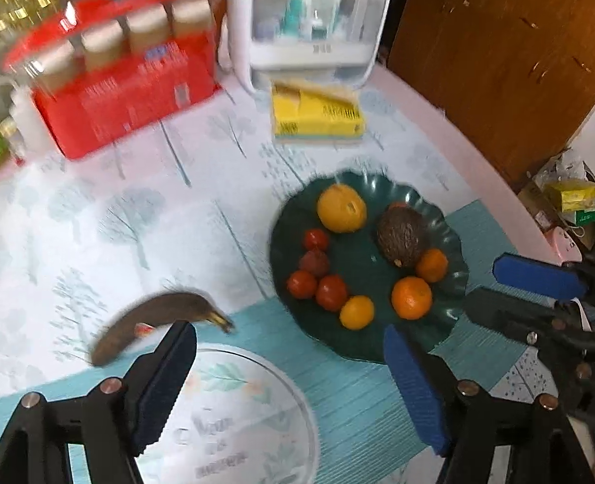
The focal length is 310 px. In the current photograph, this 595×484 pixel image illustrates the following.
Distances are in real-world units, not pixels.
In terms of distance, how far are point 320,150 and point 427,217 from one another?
18.1cm

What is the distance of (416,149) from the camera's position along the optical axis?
470 millimetres

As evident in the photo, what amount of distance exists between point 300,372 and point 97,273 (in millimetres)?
253

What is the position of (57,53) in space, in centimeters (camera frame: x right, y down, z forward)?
(-28.9, -23.3, 23.0)

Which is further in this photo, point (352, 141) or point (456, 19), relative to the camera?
point (456, 19)

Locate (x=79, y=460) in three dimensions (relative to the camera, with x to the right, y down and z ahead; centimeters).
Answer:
(-22.1, 22.3, 18.9)

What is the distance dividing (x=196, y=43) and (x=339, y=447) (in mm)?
528

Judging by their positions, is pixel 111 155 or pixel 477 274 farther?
pixel 111 155

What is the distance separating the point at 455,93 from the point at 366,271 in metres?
1.838

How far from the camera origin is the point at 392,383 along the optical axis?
0.281 meters

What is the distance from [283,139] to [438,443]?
1.360 ft

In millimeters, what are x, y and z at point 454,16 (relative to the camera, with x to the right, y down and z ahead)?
(964, -1360, 1285)

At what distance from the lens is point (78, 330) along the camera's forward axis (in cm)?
26.1

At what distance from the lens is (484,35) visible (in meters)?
1.197

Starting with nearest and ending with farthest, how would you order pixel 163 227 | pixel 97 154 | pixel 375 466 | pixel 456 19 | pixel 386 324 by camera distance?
pixel 375 466, pixel 386 324, pixel 163 227, pixel 97 154, pixel 456 19

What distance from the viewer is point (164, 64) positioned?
346 millimetres

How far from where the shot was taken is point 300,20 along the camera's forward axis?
40.4 cm

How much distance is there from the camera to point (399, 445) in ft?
0.810

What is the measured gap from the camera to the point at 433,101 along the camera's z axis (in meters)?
1.770

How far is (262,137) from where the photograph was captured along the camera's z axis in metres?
0.435

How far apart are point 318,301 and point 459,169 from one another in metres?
0.358

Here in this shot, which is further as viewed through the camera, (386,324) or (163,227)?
(163,227)

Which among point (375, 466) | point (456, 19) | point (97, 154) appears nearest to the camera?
point (375, 466)
